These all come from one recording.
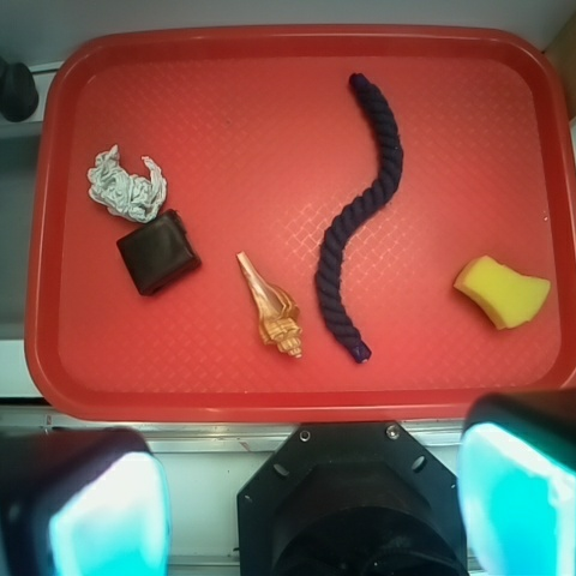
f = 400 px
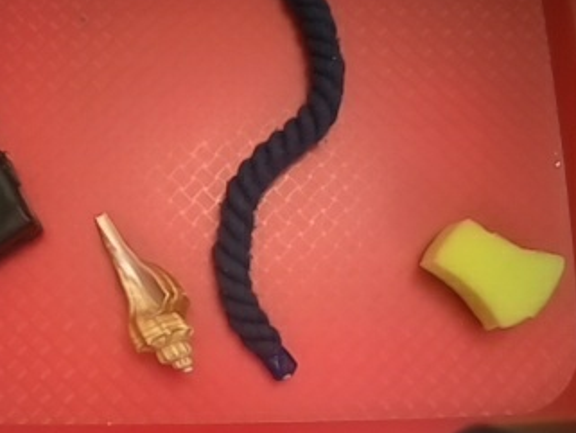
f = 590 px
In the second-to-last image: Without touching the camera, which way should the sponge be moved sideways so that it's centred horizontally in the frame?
left

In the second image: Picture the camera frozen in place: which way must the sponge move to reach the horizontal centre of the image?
left

